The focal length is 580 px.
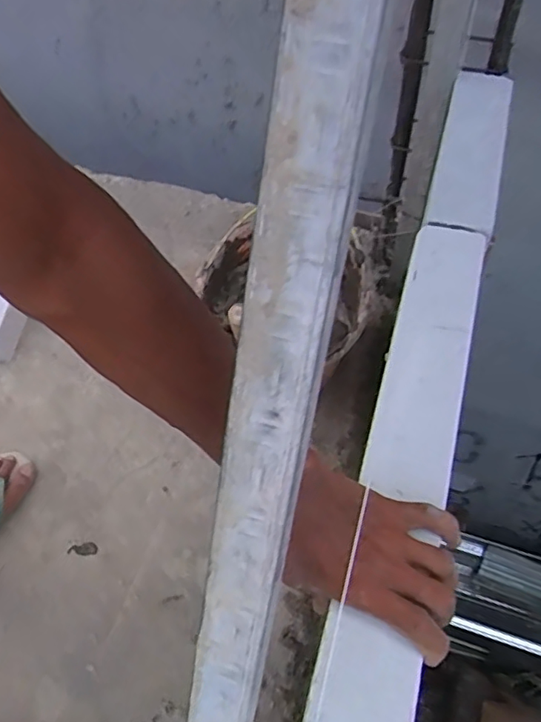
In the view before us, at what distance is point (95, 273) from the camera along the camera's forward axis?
0.966ft

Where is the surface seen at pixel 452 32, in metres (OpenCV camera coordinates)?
(0.235, -0.424, 0.745)

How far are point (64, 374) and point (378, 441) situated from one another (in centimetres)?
73.3

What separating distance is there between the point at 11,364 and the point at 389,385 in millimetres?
799

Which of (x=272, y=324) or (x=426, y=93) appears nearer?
(x=272, y=324)

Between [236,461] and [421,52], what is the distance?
758mm

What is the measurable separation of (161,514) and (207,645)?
647mm

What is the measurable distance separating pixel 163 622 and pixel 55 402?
1.445 feet

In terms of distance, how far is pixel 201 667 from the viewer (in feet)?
0.991

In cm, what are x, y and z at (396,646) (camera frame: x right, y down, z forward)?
(9.1, 20.5, 41.5)

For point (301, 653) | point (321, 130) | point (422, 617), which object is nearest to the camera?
point (321, 130)

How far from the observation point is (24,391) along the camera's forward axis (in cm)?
106.1

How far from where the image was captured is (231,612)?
28.4 cm

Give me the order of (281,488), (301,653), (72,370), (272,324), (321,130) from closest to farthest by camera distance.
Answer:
1. (321,130)
2. (272,324)
3. (281,488)
4. (301,653)
5. (72,370)

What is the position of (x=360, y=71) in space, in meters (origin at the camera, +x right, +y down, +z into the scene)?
(0.030, -0.098, 0.195)

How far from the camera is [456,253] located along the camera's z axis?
0.602 metres

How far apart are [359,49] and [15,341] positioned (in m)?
0.967

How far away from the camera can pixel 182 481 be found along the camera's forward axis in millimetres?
946

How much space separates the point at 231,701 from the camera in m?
0.303

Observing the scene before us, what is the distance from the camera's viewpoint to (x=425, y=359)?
53.7cm

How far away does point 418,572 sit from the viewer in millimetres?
422

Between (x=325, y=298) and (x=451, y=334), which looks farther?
(x=451, y=334)

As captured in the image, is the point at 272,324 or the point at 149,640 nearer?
the point at 272,324
